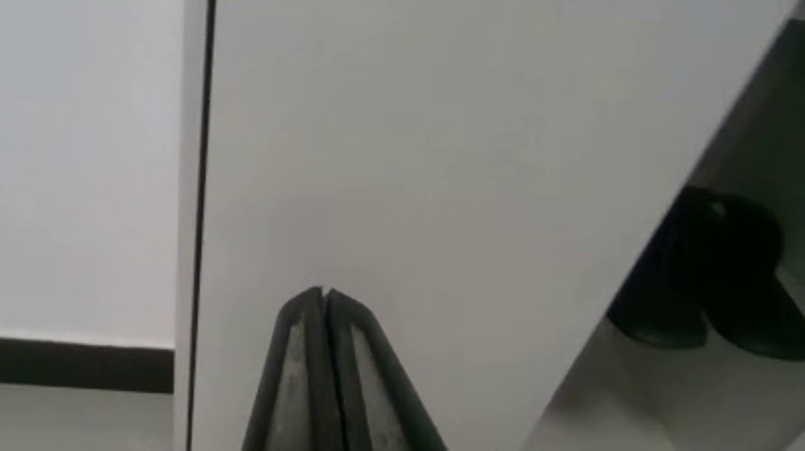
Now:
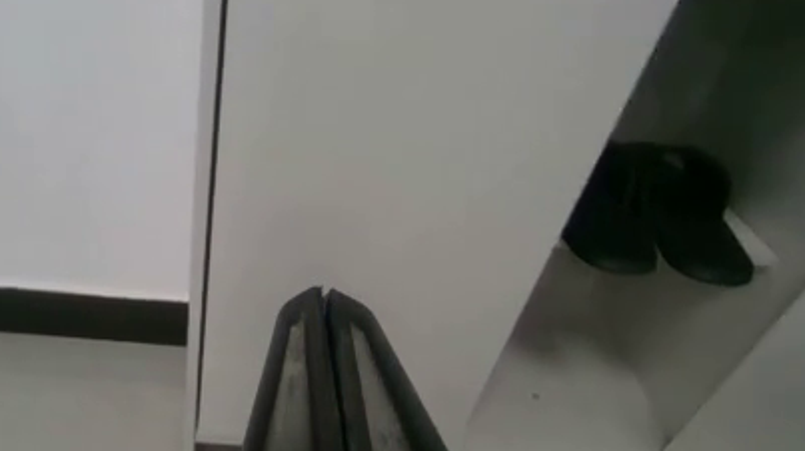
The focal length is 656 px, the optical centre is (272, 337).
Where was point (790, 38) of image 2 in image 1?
out of view
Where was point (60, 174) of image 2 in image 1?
[35, 219]
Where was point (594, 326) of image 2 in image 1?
[621, 377]
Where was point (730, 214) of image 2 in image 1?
[782, 271]
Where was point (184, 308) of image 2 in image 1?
[172, 351]
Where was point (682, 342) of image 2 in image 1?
[724, 405]
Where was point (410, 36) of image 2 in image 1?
[430, 103]
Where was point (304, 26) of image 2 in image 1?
[299, 93]
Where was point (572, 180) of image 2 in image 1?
[619, 259]
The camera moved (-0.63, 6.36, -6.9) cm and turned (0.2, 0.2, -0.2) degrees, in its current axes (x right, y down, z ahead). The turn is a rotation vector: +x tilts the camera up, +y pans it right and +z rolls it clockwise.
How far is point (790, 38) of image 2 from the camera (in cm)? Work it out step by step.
Same point in image 1: out of view, so can't triangulate
Depth by eye ≈ 58.5 cm
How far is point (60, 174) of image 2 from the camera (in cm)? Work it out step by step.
Same point in image 1: (35, 219)
Lens distortion: small
With the camera's turn undone = (35, 219) rotated by (-0.2, -0.2, 0.2) degrees = (33, 220)
Disparity in y = 220 − 174 = 46 px
Pixels from centre = 220 − 337 = -117 px
Depth = (focal length × move down − pixels from centre × move ahead) ÷ disparity = (656 × 6.36 − (-117) × (-6.9)) ÷ 46 = (4172.16 − 807.3) ÷ 46 = 3364.86 ÷ 46 = 73.1 cm
